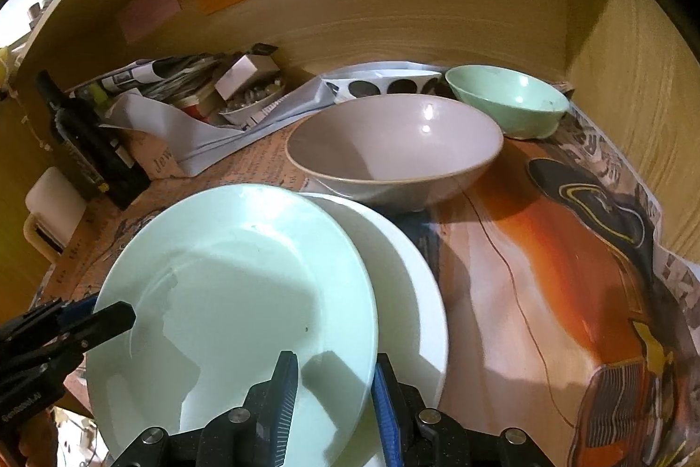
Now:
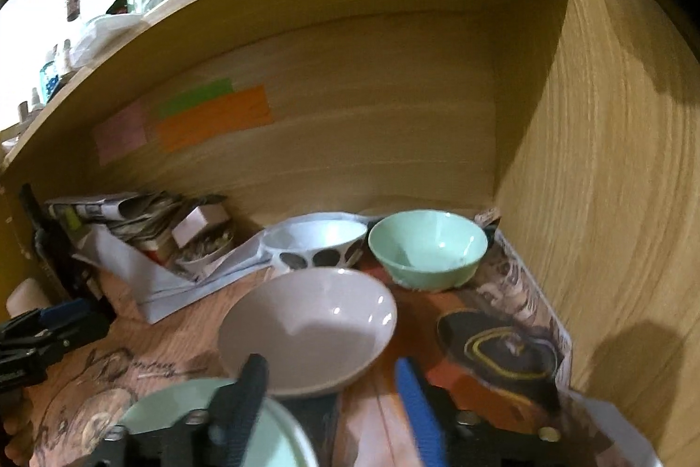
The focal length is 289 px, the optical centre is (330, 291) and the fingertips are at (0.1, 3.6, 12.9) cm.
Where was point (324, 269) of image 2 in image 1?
[402, 95]
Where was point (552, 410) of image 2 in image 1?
[646, 277]
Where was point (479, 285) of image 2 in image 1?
[561, 144]
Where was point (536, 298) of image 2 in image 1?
[618, 166]
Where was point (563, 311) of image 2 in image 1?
[650, 178]
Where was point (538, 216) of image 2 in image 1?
[618, 88]
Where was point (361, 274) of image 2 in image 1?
[448, 98]
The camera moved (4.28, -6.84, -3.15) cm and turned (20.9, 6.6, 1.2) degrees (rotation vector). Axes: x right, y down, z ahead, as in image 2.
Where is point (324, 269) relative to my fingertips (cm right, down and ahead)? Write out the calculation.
Same point in image 1: (402, 95)
Lens distortion: too large to triangulate
Depth by eye: about 29.6 cm
Right of the camera = (x - centre x) * depth / focal length = (324 - 330) * 29.6 / 289 = -0.6 cm
Down from the camera = (y - centre y) * depth / focal length = (269 - 291) * 29.6 / 289 = -2.3 cm
Offset = (right, down, depth) - fingertips = (-0.6, -2.3, 29.6) - (0.1, 3.6, 12.9) = (-0.7, -5.9, 16.7) cm
If I closed now, would that point be between the fingertips? no
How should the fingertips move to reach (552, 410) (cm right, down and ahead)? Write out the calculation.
Same point in image 1: (646, 277)
Lens distortion: too large to triangulate
Depth by eye: about 17.1 cm
Right of the camera: about 18.5 cm
Down from the camera: about 9.9 cm
Offset = (right, down, depth) - fingertips = (18.5, 9.9, 17.1) - (0.1, 3.6, 12.9) = (18.4, 6.3, 4.2) cm
If I closed now, would that point be between the fingertips? no
